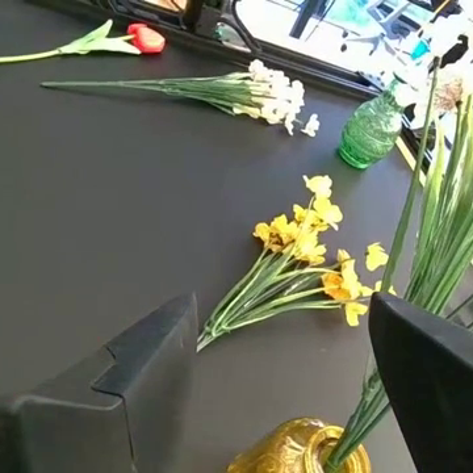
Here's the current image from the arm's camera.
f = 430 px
Query: Scanning sideways across the image, starting from which edge, right or left, would the vase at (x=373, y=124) turn up later?
Result: left
Query: Which vertical line of a 3x3 composition grid lies closer to the vase: left or right?
Result: right
